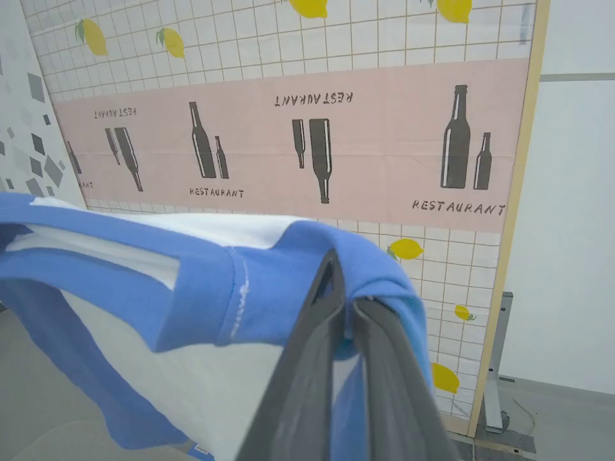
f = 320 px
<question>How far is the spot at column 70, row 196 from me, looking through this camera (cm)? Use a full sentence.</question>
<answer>From where the picture was taken, the spot at column 70, row 196 is about 112.7cm away.</answer>
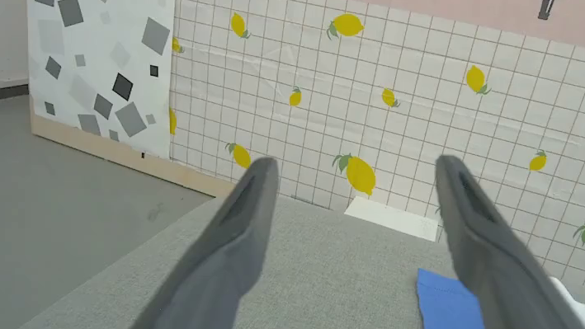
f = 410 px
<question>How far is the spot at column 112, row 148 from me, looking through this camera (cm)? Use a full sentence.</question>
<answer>From where the picture was taken, the spot at column 112, row 148 is about 135.6cm away.</answer>
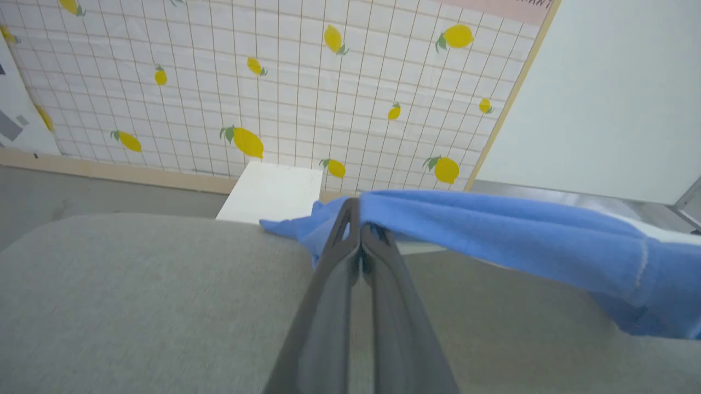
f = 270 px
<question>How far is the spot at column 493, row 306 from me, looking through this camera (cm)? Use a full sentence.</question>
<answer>From where the picture was taken, the spot at column 493, row 306 is about 27.2cm away.</answer>
